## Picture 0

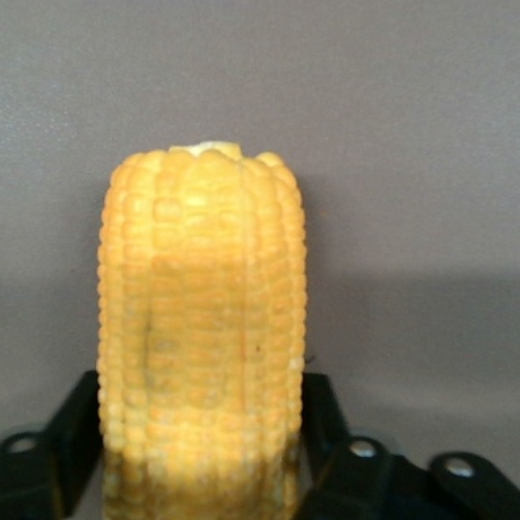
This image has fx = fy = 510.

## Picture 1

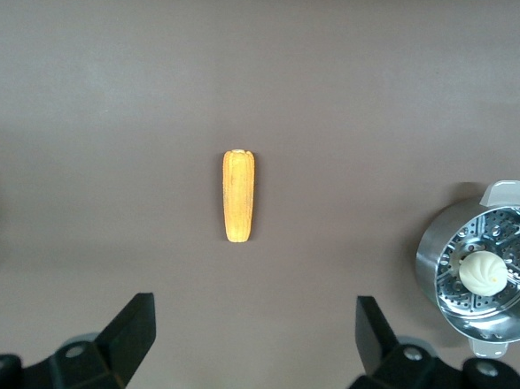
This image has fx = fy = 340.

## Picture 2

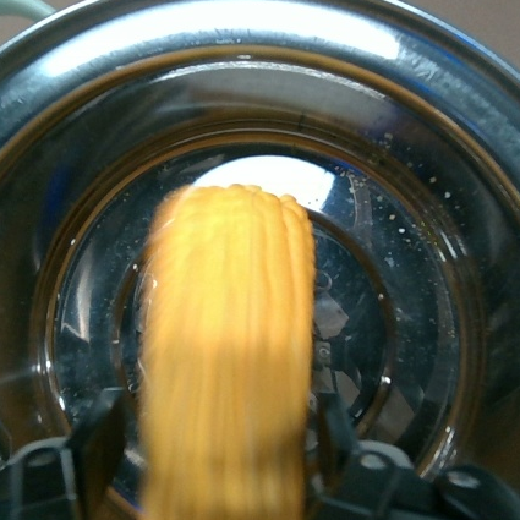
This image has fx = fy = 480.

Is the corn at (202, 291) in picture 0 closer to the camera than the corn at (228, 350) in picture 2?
Yep
